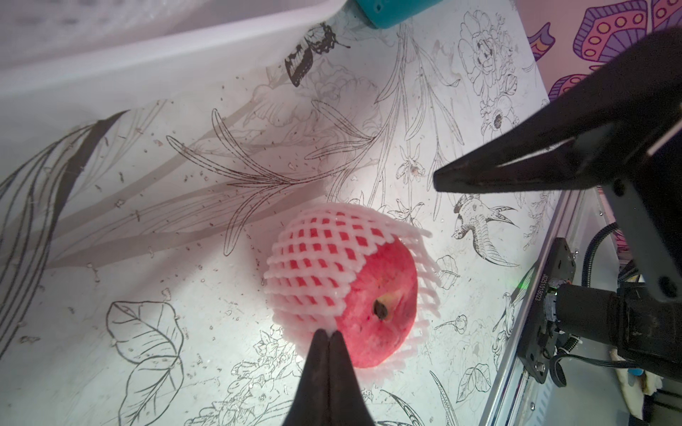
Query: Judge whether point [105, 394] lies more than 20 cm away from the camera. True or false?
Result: false
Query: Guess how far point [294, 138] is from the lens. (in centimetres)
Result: around 17.4 cm
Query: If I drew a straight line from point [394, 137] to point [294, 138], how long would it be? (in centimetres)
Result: around 10.0 cm
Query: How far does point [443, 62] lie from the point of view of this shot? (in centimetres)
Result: around 26.5 cm
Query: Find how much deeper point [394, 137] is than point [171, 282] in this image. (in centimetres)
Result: around 8.9 cm
